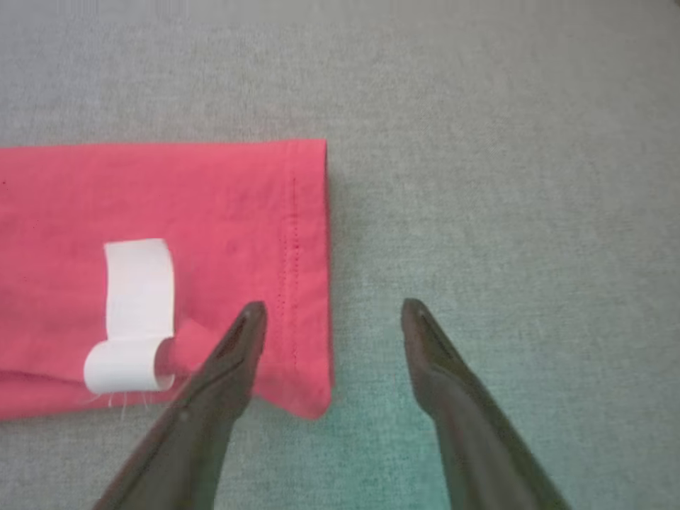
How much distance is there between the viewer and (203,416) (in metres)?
0.07

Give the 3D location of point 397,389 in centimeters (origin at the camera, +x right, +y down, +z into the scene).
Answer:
(2.3, 5.3, 13.4)

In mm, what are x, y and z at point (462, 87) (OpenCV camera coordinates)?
(68, -93, 203)

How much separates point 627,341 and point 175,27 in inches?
11.35

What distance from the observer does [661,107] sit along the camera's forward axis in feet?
0.71

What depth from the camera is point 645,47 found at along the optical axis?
24.5 centimetres

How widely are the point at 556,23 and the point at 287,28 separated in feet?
0.59

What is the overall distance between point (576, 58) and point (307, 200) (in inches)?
8.23

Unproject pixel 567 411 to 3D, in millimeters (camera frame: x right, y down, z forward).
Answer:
(91, 62, 136)

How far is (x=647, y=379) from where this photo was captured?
144 millimetres

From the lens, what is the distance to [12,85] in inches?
7.21

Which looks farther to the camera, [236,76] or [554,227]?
[236,76]

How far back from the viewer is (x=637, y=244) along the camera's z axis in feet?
0.56

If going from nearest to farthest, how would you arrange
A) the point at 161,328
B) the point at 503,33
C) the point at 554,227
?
the point at 161,328
the point at 554,227
the point at 503,33

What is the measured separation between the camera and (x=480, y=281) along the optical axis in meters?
0.15

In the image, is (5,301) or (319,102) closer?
(5,301)

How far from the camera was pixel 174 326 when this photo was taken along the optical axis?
0.373 feet

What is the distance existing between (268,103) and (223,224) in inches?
3.22

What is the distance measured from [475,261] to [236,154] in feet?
0.37

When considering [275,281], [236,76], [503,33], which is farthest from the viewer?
[503,33]

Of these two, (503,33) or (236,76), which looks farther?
(503,33)

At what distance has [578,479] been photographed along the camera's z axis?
126 mm

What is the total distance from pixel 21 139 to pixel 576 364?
27.8cm
